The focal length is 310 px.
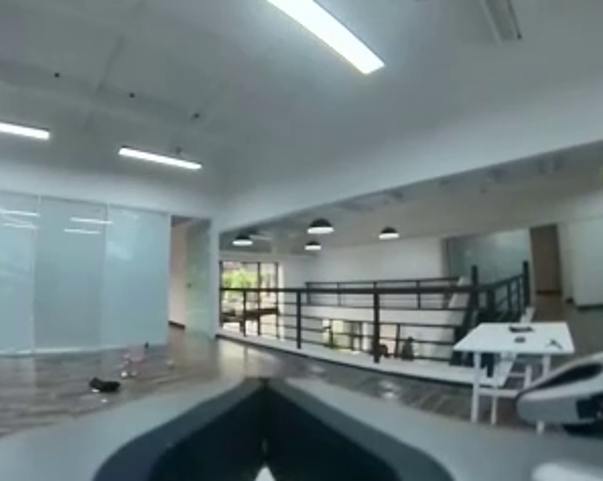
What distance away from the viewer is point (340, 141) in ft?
12.75

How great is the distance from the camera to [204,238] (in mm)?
5346

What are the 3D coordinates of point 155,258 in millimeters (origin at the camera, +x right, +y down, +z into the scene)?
(-2311, 298, 4520)

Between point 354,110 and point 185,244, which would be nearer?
point 354,110

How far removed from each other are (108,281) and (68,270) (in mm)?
606

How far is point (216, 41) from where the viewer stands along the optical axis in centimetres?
281.2

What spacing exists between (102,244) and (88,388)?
7.610 ft

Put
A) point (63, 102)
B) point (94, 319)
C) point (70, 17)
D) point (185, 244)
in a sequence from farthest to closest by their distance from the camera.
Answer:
point (185, 244) → point (94, 319) → point (63, 102) → point (70, 17)

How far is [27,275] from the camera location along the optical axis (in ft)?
10.25

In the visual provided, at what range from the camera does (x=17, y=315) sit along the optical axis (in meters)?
2.95

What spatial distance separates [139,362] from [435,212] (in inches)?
194.97

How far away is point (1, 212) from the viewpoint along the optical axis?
2.94 metres

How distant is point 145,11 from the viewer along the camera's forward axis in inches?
88.77

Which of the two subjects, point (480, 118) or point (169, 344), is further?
point (169, 344)

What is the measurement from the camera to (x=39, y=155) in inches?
132.31

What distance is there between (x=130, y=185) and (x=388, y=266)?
4401mm

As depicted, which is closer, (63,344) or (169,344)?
(63,344)

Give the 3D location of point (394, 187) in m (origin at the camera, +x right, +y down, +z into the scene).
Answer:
(1.044, -0.583, 3.378)

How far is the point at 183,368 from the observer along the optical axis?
3.28m

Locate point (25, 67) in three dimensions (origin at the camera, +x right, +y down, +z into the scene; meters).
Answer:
(-3.174, -2.066, 2.455)

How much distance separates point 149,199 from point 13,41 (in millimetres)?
2962

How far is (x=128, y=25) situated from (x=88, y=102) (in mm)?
1297

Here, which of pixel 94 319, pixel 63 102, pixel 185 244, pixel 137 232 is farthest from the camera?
pixel 185 244
